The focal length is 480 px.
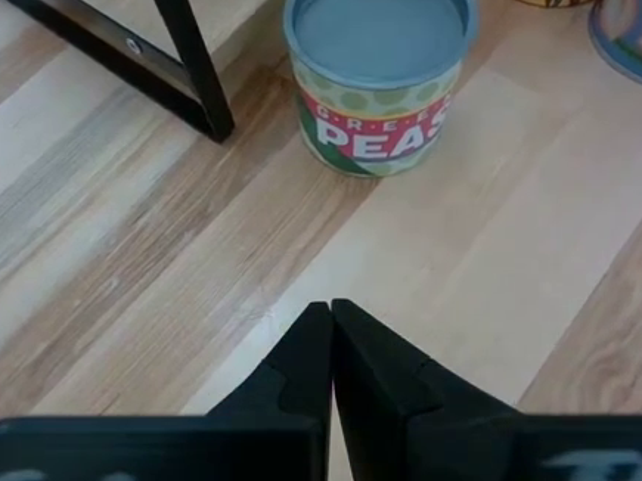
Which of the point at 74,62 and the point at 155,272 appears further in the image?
the point at 74,62

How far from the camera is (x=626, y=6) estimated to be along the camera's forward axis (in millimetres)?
202

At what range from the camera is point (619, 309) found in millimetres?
178

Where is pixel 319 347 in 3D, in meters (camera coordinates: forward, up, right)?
(0.080, -0.018, 0.000)

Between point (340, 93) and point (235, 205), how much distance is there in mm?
69

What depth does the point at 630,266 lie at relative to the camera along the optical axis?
0.183 m

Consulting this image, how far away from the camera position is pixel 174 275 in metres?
0.190

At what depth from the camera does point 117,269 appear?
19.2 centimetres

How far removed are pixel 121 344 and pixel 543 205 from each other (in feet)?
0.569

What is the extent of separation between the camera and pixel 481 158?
8.00 inches

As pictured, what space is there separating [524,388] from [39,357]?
180mm

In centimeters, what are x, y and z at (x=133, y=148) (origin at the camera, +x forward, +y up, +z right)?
(21.3, 4.2, -8.6)

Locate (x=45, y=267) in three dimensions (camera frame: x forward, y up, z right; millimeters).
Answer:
(193, -12, -117)

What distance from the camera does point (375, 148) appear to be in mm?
181

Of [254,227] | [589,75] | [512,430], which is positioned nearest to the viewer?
[512,430]

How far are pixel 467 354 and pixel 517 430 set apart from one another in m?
0.144

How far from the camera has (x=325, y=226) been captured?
19.5 cm

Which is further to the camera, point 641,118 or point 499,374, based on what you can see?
point 641,118

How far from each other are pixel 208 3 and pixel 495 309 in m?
0.159

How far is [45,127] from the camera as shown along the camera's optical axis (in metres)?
0.220

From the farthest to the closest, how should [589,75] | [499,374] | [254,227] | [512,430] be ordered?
1. [589,75]
2. [254,227]
3. [499,374]
4. [512,430]

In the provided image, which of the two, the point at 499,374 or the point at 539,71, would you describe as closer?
the point at 499,374

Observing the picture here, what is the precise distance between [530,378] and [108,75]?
228 mm
